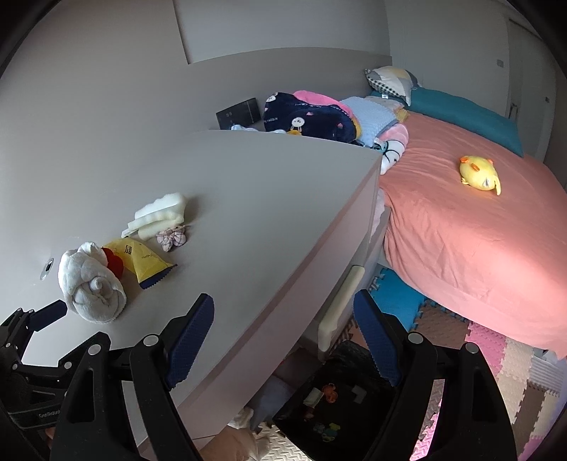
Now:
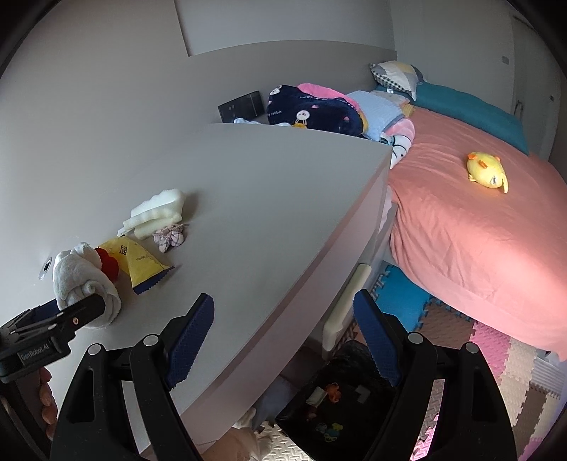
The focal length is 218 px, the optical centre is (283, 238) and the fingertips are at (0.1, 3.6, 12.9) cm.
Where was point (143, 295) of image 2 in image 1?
[149, 290]
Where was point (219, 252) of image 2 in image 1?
[219, 252]
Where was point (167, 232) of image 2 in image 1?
[170, 232]
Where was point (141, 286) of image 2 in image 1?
[146, 282]
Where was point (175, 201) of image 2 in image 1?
[178, 204]
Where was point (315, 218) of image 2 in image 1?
[307, 221]
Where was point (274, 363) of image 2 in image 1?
[268, 360]
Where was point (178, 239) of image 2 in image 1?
[180, 239]
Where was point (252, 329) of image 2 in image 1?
[244, 325]
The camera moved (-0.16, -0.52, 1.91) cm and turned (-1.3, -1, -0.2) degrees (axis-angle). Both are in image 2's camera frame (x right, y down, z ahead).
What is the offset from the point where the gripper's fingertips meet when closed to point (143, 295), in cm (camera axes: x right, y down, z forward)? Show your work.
Same point in image 1: (149, 290)
Lens distortion: noticeable, but triangulation still works here
With the camera's turn undone = (149, 290) rotated by (1.3, 1, 0.2) degrees = (155, 284)
Disparity in x = 155 − 143 = 12 px
Pixels from centre = 155 − 283 = -128 px
Depth = (focal length × move right − pixels from centre × move ahead) ÷ disparity = (218 × (-0.16) − (-128) × 1.91) ÷ 12 = (-34.88 − (-244.48)) ÷ 12 = 209.6 ÷ 12 = 17.5 cm
Right of the camera ≈ -13.6 cm
Down from the camera ≈ 5.5 cm
Offset = (right, down, depth) − fingertips = (-13.6, 5.5, 17.5) − (0.1, 3.6, 12.9) = (-13.7, 1.9, 4.6) cm
Would the fingertips close on that exact spot? no
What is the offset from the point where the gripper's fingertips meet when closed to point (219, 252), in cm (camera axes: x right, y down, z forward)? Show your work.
Same point in image 1: (219, 252)
Lens distortion: small
With the camera's turn undone = (219, 252) rotated by (1.3, 1, 0.2) degrees = (223, 247)
Disparity in y = 247 − 252 = -5 px, too small to triangulate
Depth ≈ 20.3 cm
Right of the camera ≈ -6.1 cm
Down from the camera ≈ 1.4 cm
Offset = (right, down, depth) − fingertips = (-6.1, 1.4, 20.3) − (0.1, 3.6, 12.9) = (-6.2, -2.2, 7.4) cm
Would the fingertips close on that exact spot? no
